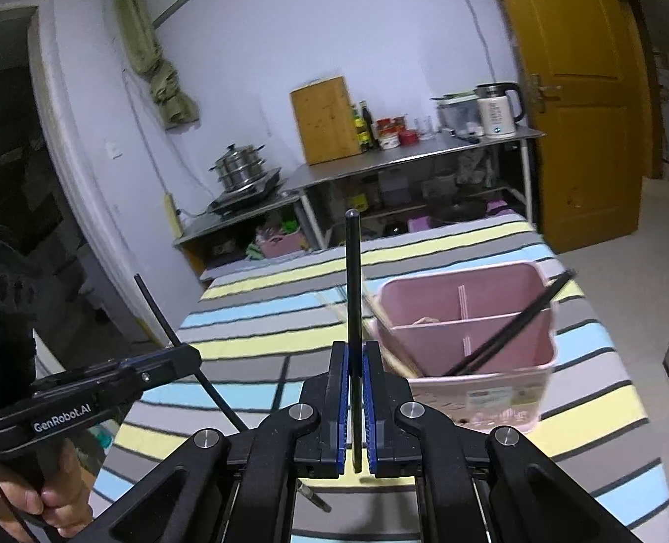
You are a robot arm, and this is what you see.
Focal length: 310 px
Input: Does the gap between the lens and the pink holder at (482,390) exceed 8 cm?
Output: yes
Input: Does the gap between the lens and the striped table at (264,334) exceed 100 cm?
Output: no
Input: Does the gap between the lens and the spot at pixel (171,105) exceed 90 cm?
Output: yes
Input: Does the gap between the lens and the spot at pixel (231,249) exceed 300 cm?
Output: no
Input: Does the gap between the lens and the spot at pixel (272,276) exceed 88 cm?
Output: no
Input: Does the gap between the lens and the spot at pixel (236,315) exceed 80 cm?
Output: no
